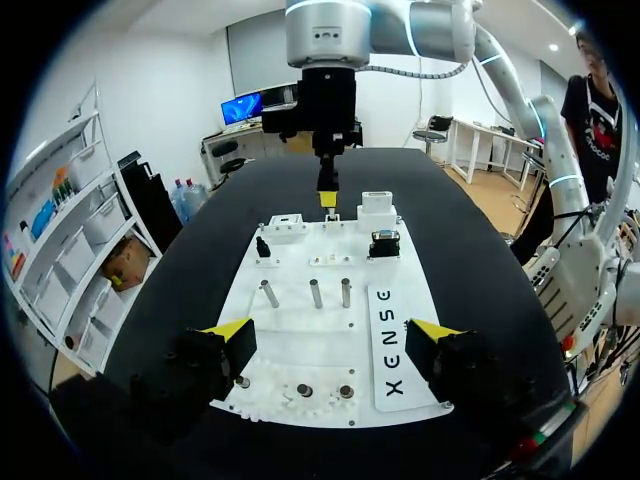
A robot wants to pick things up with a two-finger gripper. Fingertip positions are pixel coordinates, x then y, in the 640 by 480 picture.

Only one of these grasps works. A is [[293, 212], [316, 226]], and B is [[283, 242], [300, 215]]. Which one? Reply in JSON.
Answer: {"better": "B", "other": "slips"}

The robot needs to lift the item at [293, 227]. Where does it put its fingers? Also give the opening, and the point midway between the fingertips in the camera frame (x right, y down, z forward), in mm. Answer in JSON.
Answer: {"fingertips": [[262, 231], [310, 227]], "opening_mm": 83, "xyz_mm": [-72, -24, 339]}

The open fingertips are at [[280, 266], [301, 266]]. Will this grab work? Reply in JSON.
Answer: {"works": false, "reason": "misses"}

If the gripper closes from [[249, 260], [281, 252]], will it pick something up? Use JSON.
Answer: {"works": true}

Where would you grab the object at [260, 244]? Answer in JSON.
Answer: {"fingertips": [[253, 261], [278, 252]]}

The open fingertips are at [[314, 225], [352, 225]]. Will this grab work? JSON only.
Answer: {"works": true}

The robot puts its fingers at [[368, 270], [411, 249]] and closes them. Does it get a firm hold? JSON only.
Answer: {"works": false, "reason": "slips"}

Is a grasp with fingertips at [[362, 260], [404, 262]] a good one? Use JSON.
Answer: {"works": false, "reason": "slips"}

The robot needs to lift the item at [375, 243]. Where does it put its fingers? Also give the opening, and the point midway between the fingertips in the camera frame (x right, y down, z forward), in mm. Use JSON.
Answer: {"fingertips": [[360, 260], [404, 243]], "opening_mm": 70, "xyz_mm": [70, 9, 265]}

